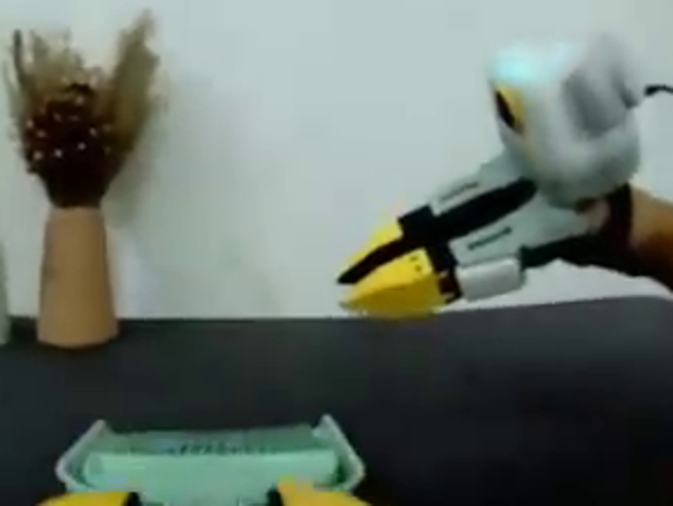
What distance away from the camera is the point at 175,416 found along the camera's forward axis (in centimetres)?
29.8

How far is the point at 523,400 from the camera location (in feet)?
1.131

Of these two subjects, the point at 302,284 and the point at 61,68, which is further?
the point at 302,284

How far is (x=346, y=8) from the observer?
1.966 ft

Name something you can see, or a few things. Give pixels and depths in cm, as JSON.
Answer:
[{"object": "dark tabletop", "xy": [553, 437], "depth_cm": 27.8}]

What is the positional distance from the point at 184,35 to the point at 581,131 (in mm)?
513

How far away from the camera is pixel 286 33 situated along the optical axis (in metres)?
0.584

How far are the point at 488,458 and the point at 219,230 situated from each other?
432mm

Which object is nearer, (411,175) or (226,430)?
(226,430)

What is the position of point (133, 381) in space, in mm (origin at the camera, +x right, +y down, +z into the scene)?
(-158, 104, 354)

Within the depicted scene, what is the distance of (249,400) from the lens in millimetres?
337

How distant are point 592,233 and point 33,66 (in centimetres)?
55.5

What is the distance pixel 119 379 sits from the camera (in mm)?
356

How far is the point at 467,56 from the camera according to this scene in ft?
2.116

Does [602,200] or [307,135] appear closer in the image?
[602,200]

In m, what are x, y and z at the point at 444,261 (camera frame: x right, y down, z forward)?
(0.056, 0.004, 0.246)

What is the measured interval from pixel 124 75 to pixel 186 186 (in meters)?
0.160

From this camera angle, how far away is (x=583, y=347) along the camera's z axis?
481mm
